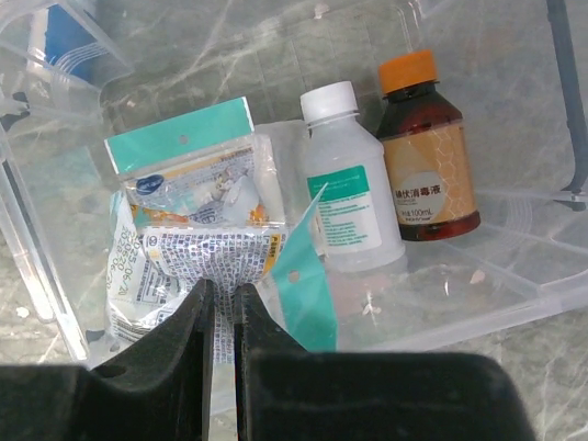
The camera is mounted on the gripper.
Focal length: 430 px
1. Point to the amber bottle, then give the depth in cm. If it isn't there, say "not visible".
x=423, y=164, 22 centimetres
2. Where in the image can you see a printed sachet? If it isn't there, say "not visible".
x=203, y=257
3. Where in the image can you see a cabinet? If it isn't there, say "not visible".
not visible
4. Please tell me the depth of the white-capped bottle as seen from the camera. Tell me briefly. If it isn't there, say "not visible".
About 22 centimetres from the camera.
